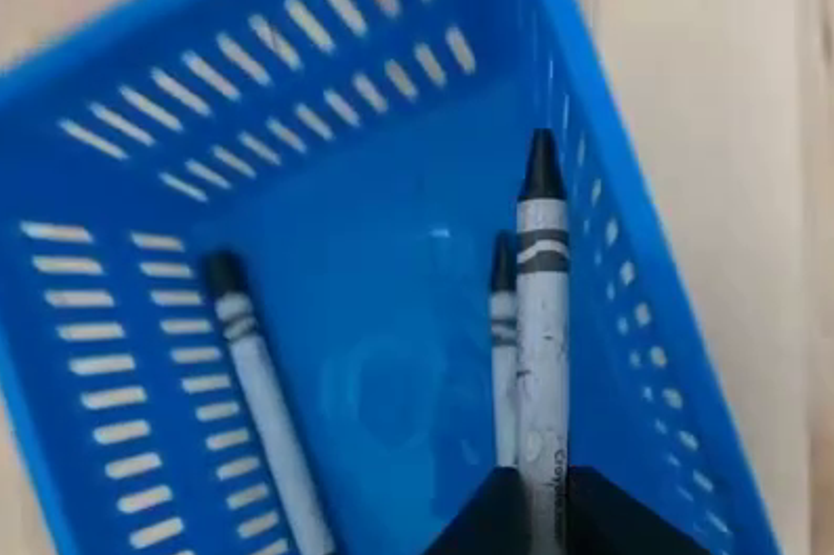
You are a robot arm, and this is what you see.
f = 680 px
the grey crayon at column 543, row 394 fingertip range ... 1.7 cm
